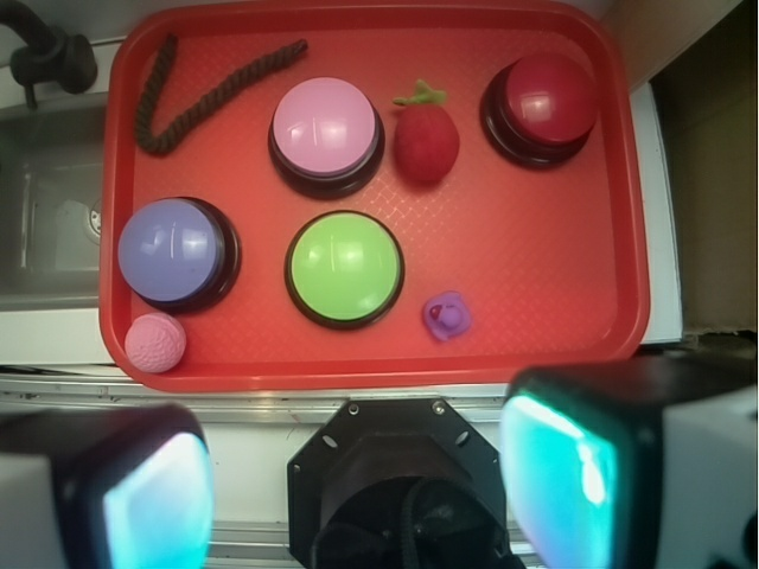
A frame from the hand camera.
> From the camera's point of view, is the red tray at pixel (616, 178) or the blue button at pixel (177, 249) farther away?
The red tray.
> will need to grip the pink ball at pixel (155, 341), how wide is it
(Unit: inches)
1.6 inches.
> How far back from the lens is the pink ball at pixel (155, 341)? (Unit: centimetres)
25.1 centimetres.
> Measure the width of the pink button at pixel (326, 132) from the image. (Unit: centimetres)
7.4 centimetres.
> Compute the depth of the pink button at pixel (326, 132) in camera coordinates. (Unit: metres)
0.268 metres.
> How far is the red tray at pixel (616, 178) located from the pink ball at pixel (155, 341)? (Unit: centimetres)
36.2 centimetres.
